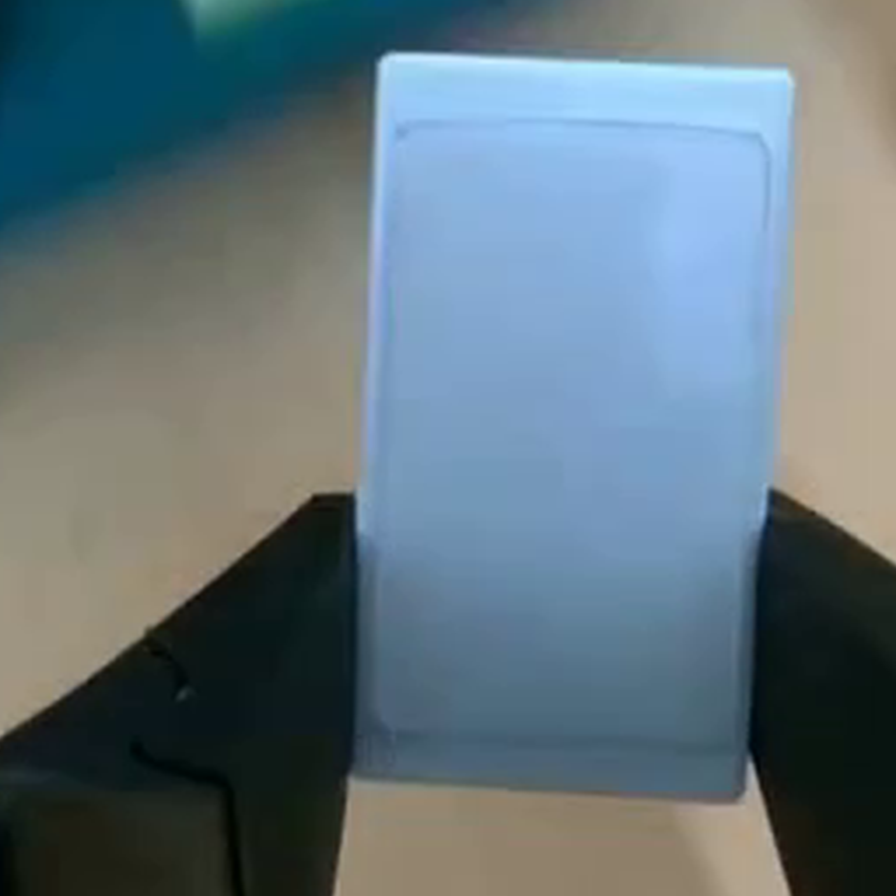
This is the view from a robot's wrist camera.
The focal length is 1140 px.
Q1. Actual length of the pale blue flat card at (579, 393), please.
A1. I'd say 0.060 meters.

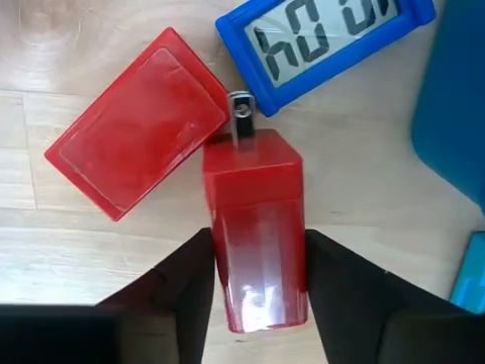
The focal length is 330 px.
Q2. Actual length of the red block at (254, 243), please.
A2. I'd say 0.065 meters.

